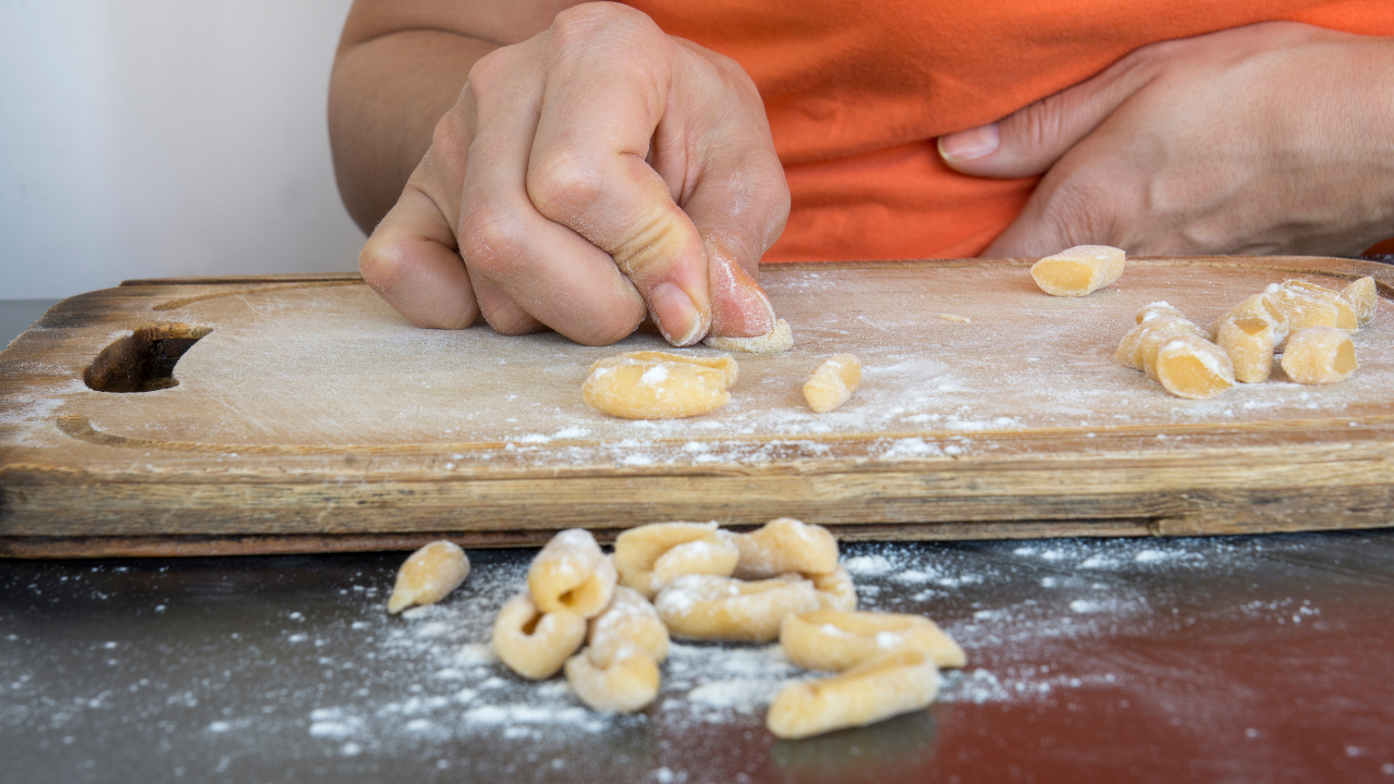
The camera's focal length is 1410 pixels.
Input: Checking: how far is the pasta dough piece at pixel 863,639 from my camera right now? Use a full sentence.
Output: Measured from the camera, the pasta dough piece at pixel 863,639 is 30.6 cm away.
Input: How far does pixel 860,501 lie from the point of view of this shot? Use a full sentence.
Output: Along the camera's viewing axis, pixel 860,501 is 35.7 cm out.
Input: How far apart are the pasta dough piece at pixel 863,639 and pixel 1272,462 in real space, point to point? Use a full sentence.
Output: The actual distance between the pasta dough piece at pixel 863,639 and pixel 1272,462 is close to 12.8 cm.
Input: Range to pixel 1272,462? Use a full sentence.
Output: Along the camera's viewing axis, pixel 1272,462 is 35.9 cm out.
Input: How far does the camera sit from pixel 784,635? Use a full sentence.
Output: From the viewpoint of this photo, pixel 784,635 is 31.1 cm away.
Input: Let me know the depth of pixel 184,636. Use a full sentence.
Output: The camera sees pixel 184,636 at a depth of 32.3 cm.
